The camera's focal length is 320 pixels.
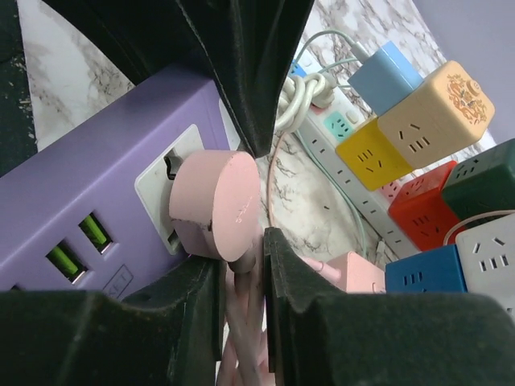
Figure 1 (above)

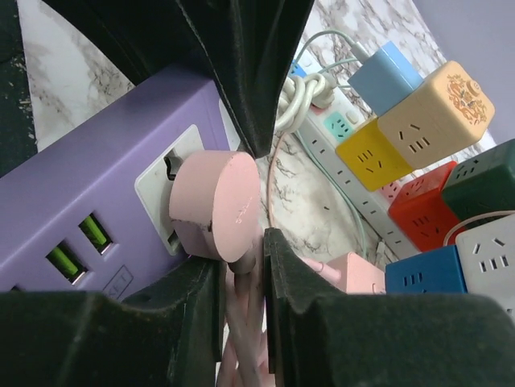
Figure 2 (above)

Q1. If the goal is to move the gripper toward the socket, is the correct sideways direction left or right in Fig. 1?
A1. right

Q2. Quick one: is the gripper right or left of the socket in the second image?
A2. left

